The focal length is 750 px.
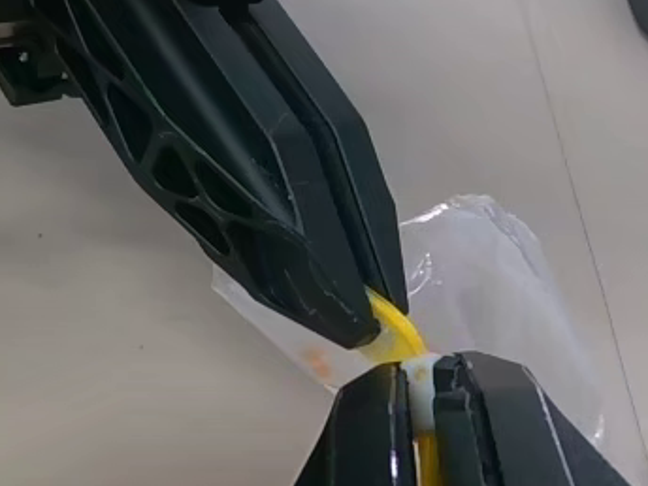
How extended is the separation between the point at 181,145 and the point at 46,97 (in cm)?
5.6

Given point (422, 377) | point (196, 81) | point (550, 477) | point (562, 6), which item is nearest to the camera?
point (550, 477)

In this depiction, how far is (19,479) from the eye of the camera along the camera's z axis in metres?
0.177

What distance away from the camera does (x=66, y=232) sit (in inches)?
8.48

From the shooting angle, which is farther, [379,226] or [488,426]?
[379,226]

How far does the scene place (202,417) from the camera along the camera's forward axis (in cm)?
20.3

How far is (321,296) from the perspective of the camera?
121 mm

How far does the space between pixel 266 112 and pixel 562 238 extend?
0.230 m

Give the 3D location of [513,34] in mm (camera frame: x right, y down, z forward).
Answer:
(98, -106, 392)

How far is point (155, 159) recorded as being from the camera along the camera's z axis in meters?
0.130

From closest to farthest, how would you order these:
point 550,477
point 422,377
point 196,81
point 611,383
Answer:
point 550,477 → point 422,377 → point 196,81 → point 611,383

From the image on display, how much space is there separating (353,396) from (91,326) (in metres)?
0.139

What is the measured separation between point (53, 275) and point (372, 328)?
11.9 cm

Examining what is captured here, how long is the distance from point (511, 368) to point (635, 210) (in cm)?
30.6

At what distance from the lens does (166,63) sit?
0.406 feet

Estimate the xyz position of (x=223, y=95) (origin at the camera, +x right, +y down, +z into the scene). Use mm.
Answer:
(-16, -23, 122)

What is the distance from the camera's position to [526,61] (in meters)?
0.385

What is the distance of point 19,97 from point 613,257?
260 millimetres

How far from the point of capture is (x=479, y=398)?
79 millimetres

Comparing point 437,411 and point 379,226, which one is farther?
point 379,226

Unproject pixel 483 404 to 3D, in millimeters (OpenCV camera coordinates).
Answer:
(17, 17, 77)

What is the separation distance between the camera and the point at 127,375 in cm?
20.1

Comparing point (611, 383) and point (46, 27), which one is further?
point (611, 383)
